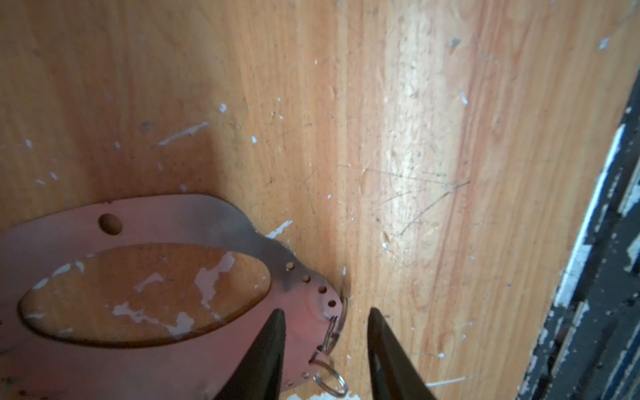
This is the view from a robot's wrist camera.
What's the camera's distance to point (398,105)? A rough figure will do.
=> 87 mm
In three-dimensional space, how far apart are point (181,55) and point (83,387)? A rough figure will do.
=> 164 mm
closer one? point (582,281) / point (70,250)
=> point (70,250)
Please estimate how far point (328,295) lies from point (252,257). A rough figure will do.
=> 40 mm
